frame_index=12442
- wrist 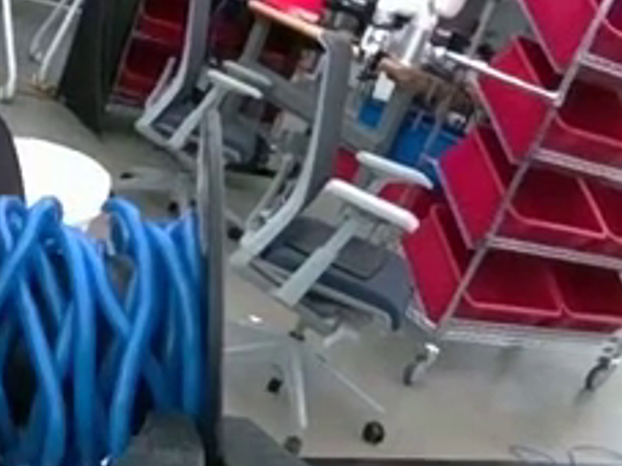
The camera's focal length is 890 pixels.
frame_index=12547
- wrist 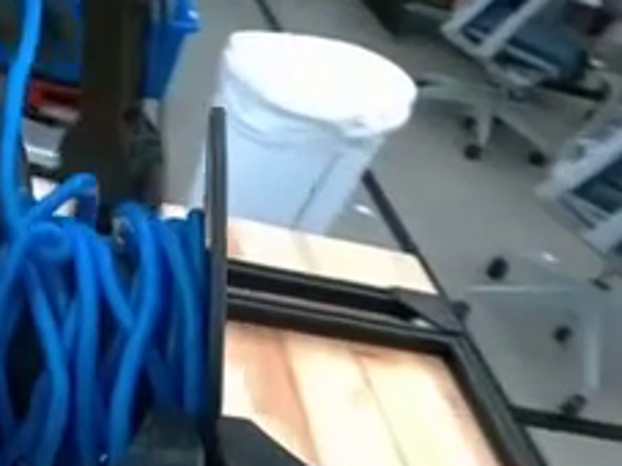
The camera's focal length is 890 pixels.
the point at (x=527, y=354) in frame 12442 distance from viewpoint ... 4.16 meters
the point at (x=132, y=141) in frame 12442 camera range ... 4.66 meters
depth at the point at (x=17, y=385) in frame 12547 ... 0.11 meters
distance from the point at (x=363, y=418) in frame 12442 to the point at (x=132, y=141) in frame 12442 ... 2.32 meters
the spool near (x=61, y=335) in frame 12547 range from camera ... 0.11 meters
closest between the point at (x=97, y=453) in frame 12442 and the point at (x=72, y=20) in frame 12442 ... the point at (x=97, y=453) in frame 12442
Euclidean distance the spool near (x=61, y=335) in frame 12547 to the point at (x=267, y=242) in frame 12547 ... 0.84 meters
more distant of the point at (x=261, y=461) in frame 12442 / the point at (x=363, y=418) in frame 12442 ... the point at (x=363, y=418) in frame 12442
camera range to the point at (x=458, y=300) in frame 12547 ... 2.71 meters
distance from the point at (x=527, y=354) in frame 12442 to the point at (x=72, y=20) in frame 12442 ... 3.09 meters
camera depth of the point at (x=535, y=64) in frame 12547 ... 3.75 meters
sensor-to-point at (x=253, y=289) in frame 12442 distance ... 3.51 meters
